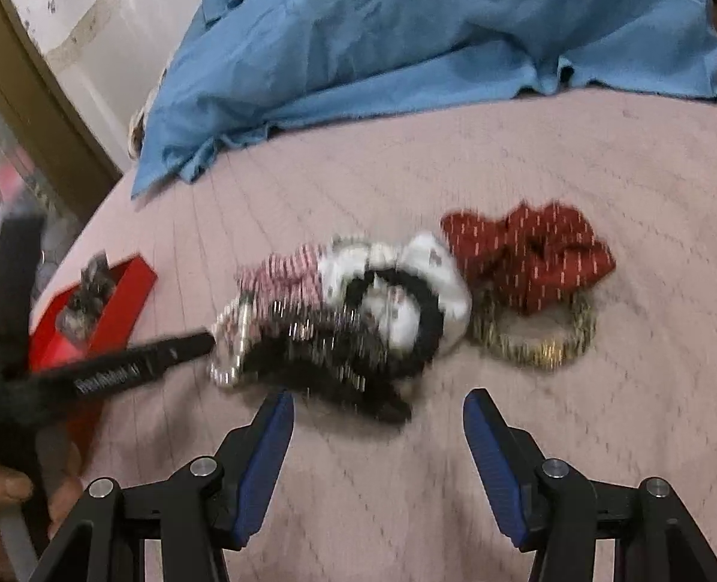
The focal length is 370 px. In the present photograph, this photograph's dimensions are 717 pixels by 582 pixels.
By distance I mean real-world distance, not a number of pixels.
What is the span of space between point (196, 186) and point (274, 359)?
42.3 cm

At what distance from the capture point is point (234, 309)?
25.4 cm

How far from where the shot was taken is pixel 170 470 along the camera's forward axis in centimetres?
19.2

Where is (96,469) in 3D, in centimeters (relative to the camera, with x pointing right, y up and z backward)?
(-21.1, -13.9, -21.2)

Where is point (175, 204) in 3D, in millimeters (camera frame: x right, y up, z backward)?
(-271, 129, -487)

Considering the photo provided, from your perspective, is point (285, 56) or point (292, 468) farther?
point (285, 56)

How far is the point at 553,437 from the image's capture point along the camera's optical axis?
134 mm

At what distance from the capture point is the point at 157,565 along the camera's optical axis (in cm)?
14.6

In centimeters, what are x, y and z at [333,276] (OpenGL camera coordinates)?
(-1.3, 0.7, -18.9)

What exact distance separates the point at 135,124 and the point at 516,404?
3.025 feet

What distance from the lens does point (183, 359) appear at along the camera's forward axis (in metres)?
0.202

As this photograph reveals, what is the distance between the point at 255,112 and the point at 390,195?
0.352m

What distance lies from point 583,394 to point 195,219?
0.435 metres

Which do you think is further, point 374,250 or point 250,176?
point 250,176

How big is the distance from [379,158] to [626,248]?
23.9 cm

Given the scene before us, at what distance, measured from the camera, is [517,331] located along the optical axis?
175 millimetres

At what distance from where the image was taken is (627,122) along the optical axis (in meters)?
0.247

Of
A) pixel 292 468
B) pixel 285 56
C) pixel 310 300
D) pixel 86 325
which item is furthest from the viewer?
pixel 285 56

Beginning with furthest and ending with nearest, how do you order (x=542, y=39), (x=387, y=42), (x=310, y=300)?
(x=387, y=42), (x=542, y=39), (x=310, y=300)

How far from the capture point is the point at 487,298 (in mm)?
180

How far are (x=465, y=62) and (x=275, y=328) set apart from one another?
0.397 metres

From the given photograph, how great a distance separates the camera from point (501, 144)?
0.938 feet

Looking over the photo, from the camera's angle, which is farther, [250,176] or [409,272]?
[250,176]
